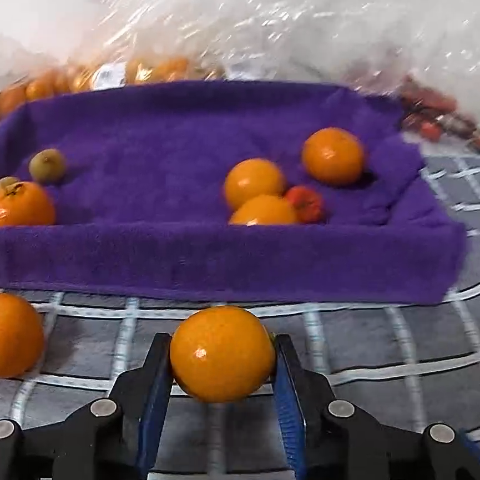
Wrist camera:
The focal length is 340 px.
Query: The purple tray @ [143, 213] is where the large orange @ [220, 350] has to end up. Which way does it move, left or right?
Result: Left.
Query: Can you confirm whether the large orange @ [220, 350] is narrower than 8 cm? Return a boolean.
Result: True
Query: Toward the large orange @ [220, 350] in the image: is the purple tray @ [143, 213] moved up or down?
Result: Down.
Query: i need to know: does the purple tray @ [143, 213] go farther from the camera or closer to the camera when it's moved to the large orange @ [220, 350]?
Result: Closer.
